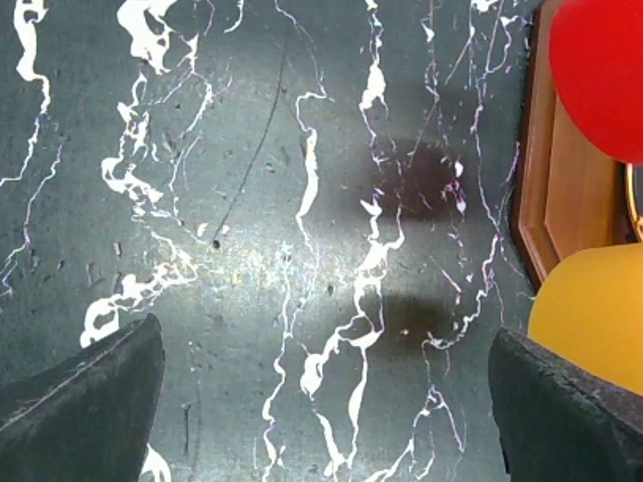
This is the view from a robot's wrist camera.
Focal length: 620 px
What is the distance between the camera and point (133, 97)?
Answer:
30.6 centimeters.
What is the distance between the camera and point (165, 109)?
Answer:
31.0 centimeters.
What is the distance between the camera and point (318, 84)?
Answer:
34.0 centimeters.
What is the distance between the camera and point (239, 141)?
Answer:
32.1 centimeters.
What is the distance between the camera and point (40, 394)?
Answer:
9.6 centimeters.
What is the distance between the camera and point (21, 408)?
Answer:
9.0 centimeters.
